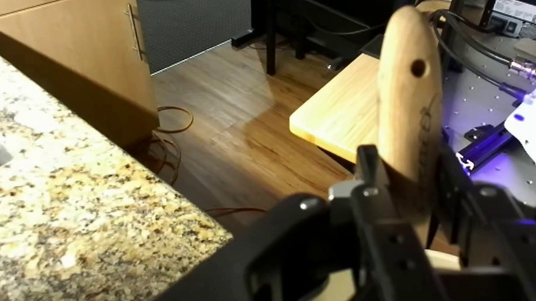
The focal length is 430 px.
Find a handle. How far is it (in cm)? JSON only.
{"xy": [409, 76], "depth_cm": 14.1}
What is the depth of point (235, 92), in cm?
210.1
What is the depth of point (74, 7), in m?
1.220
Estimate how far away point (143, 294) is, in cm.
41.8
